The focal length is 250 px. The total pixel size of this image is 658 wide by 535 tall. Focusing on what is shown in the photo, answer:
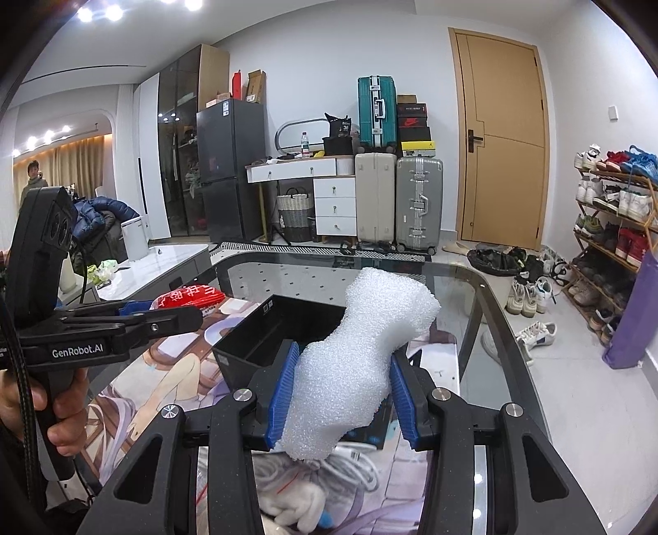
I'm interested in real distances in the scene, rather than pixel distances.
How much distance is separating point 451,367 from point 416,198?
164.2 cm

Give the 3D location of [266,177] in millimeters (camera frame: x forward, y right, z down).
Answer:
(1981, -647, -921)

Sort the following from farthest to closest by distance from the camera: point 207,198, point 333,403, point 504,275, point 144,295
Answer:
1. point 207,198
2. point 504,275
3. point 144,295
4. point 333,403

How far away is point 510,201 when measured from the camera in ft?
6.200

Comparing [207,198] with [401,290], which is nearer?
[401,290]

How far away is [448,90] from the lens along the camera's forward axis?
159.4 cm

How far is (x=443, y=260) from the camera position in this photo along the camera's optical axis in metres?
1.743

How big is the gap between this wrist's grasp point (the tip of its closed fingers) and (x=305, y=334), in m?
0.180

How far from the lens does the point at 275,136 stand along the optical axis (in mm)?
2130

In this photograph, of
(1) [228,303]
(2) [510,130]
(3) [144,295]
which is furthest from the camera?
(2) [510,130]

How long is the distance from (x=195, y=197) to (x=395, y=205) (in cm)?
208.2

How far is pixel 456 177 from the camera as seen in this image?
1969 millimetres

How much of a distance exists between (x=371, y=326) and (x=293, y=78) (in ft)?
8.996

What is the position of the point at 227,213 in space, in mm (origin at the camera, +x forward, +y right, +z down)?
(2196, -1098, -683)

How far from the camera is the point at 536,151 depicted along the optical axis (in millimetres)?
1572

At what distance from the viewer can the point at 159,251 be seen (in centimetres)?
110.1

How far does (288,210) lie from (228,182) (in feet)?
2.179

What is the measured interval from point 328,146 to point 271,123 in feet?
2.903

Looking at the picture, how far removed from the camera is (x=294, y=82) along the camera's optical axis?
1.867 metres

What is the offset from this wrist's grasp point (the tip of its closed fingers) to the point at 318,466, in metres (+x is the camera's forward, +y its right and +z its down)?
(0.026, -0.018, 0.101)

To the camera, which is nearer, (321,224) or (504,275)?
(504,275)

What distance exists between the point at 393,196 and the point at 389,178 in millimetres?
138

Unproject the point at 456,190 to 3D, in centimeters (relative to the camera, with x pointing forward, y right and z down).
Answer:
(202.4, 105.4, -86.0)

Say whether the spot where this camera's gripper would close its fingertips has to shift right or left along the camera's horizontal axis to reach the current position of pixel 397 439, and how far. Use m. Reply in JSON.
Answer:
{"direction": "right", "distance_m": 0.052}

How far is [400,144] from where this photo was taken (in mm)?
1674

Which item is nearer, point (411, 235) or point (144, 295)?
point (144, 295)

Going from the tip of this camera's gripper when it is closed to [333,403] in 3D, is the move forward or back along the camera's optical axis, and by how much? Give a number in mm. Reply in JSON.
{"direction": "back", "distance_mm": 41}
